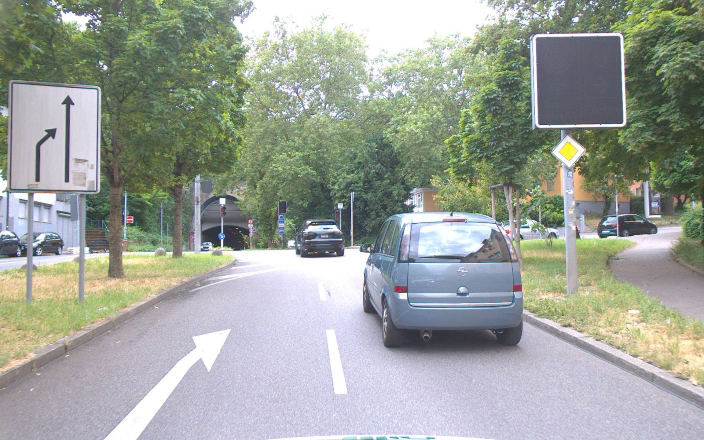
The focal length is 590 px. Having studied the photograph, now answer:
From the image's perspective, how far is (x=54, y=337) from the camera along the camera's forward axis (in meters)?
7.01

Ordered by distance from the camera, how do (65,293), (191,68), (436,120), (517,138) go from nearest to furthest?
(65,293)
(191,68)
(517,138)
(436,120)

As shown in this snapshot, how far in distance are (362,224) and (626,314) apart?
4220 cm

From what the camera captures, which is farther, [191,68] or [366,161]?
[366,161]

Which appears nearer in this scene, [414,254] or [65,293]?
[414,254]

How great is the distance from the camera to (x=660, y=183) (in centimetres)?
3116

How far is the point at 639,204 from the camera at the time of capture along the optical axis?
200 ft

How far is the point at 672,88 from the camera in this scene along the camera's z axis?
10437mm

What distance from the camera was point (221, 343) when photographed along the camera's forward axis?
7.39 metres

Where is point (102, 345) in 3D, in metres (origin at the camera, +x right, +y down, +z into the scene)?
(-3.12, 1.50, 7.22)

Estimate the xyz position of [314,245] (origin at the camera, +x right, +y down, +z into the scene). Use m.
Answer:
(-1.90, 1.20, 25.74)

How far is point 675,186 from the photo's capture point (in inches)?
1191

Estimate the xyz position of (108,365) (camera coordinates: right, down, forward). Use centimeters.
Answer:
(-265, 151, 629)

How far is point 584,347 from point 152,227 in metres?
72.8

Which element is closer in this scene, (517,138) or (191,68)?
(191,68)

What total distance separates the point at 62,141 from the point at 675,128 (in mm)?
10348

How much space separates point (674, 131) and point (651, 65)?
1.24 m

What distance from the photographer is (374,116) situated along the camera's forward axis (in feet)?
171

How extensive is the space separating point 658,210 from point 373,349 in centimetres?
5738

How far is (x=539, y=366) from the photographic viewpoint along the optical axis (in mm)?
6252

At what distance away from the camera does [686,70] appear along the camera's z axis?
9874mm

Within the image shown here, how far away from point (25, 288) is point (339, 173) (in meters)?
38.0

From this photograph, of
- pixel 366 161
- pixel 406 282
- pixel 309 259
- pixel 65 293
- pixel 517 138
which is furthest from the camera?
pixel 366 161
